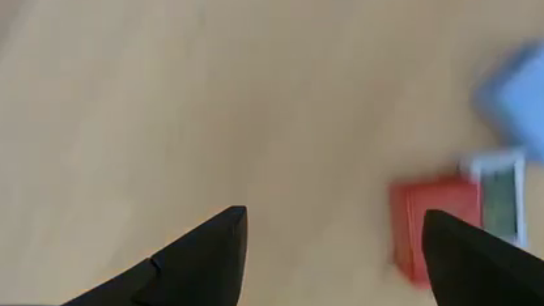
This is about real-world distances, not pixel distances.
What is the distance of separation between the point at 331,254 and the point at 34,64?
0.188 m

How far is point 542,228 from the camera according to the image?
26.4 centimetres

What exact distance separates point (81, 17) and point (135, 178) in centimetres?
8.5

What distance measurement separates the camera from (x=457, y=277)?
84mm

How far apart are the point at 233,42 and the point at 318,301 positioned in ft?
0.515

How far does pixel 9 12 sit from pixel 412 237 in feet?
0.763

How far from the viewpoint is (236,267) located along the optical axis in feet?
0.307

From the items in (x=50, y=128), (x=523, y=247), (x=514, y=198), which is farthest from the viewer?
(x=523, y=247)

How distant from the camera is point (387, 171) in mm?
245

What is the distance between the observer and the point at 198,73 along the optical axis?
22.4cm

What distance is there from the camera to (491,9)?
238 millimetres

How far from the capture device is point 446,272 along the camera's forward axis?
3.51 inches

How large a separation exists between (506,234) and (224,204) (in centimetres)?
16.8

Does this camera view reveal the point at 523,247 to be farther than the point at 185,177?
Yes

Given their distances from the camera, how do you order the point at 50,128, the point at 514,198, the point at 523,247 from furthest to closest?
the point at 523,247
the point at 514,198
the point at 50,128

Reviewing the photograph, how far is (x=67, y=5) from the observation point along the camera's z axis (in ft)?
0.695

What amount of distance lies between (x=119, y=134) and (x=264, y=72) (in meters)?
0.082

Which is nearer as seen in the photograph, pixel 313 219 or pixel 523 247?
pixel 313 219

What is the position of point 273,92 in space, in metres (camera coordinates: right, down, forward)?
(0.001, -0.033, 0.230)

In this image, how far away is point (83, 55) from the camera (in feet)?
0.710

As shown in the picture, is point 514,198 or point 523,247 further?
point 523,247

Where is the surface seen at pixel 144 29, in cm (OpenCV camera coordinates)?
(-6.4, -6.3, 21.8)

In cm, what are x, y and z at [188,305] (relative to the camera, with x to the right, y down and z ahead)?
(-1.3, 2.4, 6.7)
